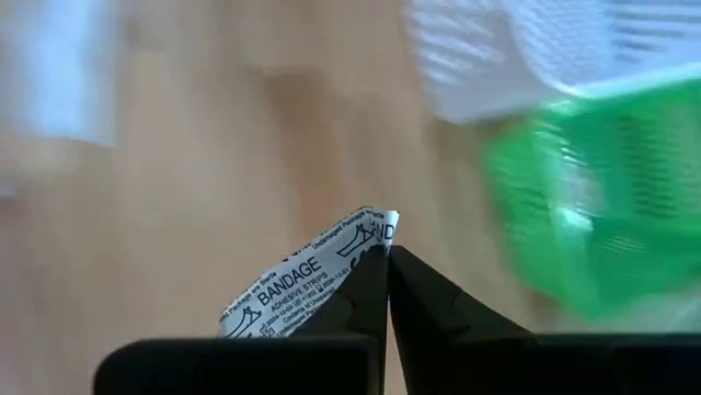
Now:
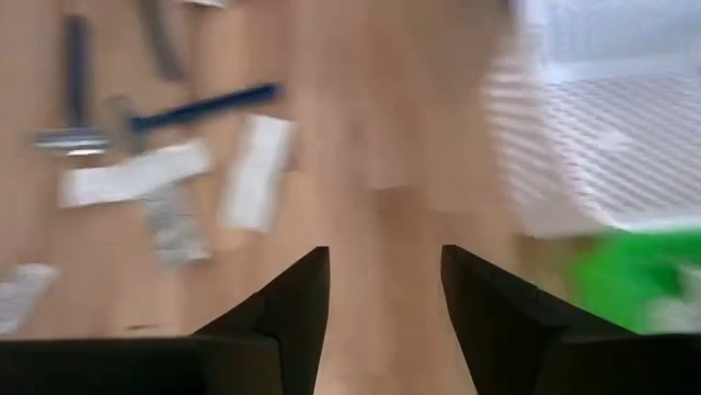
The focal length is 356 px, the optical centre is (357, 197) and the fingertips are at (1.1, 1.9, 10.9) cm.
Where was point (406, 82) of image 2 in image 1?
out of view
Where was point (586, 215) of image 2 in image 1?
[537, 77]
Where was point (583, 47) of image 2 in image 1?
out of view
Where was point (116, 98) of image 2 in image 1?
out of view
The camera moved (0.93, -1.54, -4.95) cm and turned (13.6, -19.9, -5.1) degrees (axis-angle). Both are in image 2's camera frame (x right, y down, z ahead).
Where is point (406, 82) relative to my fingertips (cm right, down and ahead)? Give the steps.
Match in image 1: out of view, so can't triangulate
Estimated depth: about 27.4 cm
Right of the camera = (x - centre x) * depth / focal length = (406 - 357) * 27.4 / 356 = 3.8 cm
Down from the camera = (y - centre y) * depth / focal length = (82 - 197) * 27.4 / 356 = -8.9 cm
From the fingertips = (right, down, depth) - fingertips = (3.8, -8.9, 27.4) - (1.1, 1.9, 10.9) = (2.7, -10.8, 16.5) cm
Between the fingers? no
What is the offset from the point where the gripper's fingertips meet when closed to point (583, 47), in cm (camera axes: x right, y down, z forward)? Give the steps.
Match in image 1: out of view, so can't triangulate
Estimated depth: about 25.4 cm
Right of the camera: about 16.4 cm
Down from the camera: about -10.8 cm
From the fingertips = (right, down, depth) - fingertips = (16.4, -10.8, 25.4) - (1.1, 1.9, 10.9) = (15.3, -12.7, 14.5) cm
Between the fingers? no
